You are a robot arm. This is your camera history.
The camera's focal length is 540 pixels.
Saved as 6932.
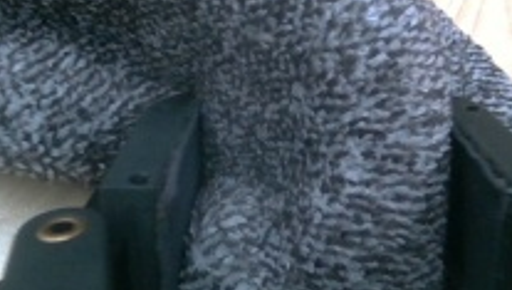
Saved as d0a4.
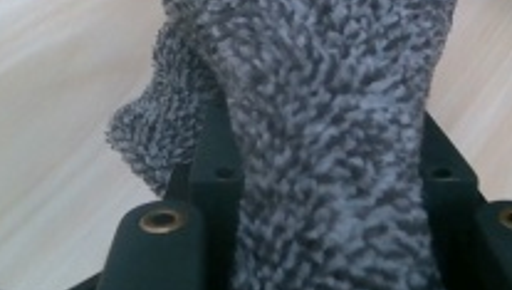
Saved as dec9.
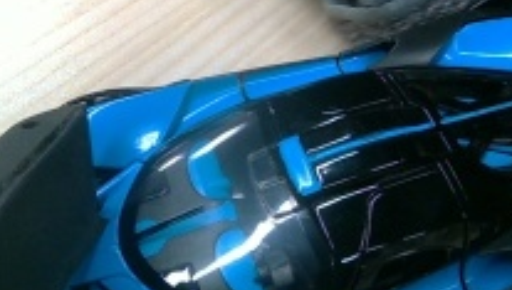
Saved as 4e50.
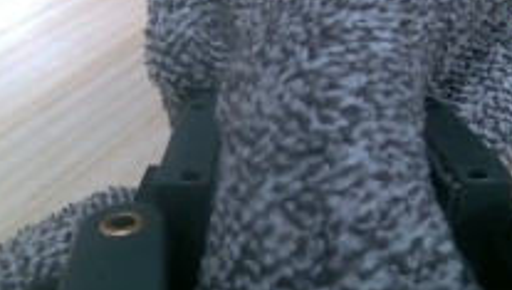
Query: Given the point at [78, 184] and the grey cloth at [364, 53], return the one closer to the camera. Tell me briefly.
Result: The grey cloth at [364, 53] is the nearer one.
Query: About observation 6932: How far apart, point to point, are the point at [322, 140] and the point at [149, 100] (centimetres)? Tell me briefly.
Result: About 3.1 cm.
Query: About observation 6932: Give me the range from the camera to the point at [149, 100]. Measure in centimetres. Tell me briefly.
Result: Its depth is about 9.0 cm.
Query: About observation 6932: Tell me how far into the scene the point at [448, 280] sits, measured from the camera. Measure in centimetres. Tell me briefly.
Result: The point at [448, 280] sits about 8.0 cm away.
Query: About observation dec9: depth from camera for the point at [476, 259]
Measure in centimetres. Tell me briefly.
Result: Estimated at 9.4 cm.
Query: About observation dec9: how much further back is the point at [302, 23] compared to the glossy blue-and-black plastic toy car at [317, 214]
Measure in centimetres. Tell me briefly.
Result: Roughly 7.8 cm farther from the camera.
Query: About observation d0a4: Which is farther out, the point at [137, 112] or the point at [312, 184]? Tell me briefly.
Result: Looks like the point at [137, 112].
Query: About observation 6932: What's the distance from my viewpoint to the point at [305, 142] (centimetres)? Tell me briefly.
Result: Estimated at 7.8 cm.
